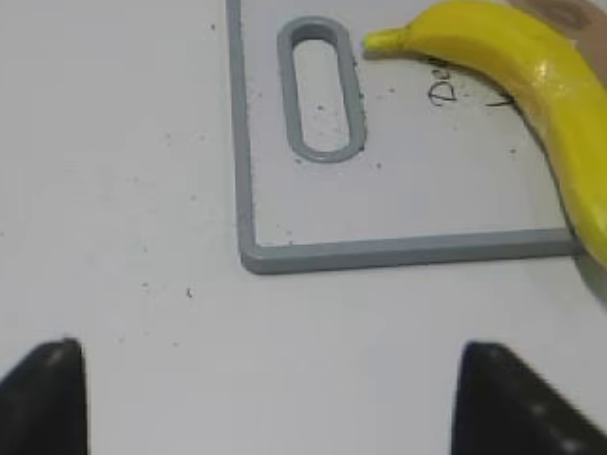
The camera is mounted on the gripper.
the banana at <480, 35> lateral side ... Right
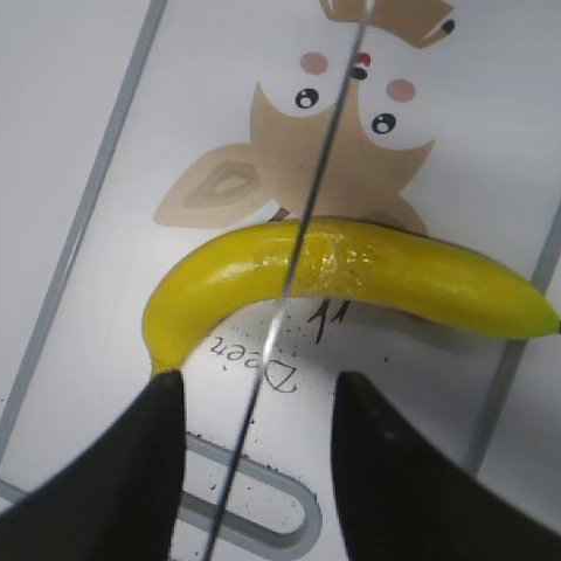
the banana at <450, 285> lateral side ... Right
